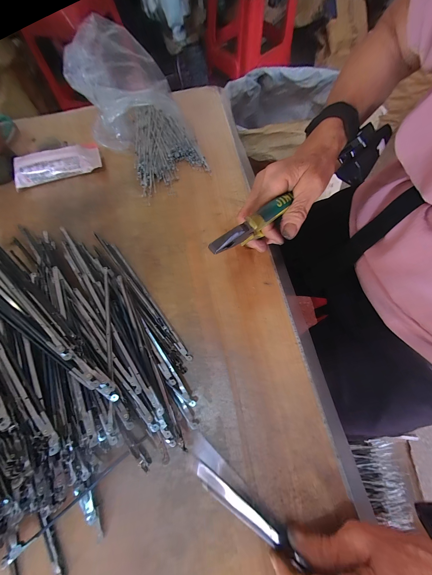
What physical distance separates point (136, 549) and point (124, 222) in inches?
14.15

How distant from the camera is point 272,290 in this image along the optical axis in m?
0.267

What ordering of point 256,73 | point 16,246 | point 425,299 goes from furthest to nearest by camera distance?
point 256,73
point 16,246
point 425,299

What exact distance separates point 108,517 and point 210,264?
0.281m

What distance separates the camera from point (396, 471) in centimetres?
64.4

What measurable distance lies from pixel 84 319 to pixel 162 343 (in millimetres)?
91

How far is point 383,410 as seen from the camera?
0.885 ft

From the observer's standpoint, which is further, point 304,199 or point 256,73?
point 256,73

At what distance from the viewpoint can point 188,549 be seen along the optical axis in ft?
0.633

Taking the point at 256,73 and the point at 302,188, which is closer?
the point at 302,188

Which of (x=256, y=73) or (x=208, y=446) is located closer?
(x=208, y=446)

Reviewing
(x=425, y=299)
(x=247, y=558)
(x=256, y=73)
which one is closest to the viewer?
(x=247, y=558)

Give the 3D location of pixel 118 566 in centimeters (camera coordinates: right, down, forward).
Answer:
(-8.9, 25.4, 19.1)

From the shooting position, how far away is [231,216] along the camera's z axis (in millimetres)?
301

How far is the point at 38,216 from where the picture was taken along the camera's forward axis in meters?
0.314

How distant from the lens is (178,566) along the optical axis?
0.188 metres

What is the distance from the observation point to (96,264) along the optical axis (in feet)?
0.915

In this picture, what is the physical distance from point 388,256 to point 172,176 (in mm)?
316

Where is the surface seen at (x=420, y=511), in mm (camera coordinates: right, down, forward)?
(201, 220, 206)

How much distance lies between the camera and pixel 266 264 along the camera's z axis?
0.912 ft

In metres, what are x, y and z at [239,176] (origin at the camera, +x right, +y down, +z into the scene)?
(0.036, -0.172, 0.325)

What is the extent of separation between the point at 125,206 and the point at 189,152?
135 mm

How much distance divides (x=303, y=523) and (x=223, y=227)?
1.072 feet
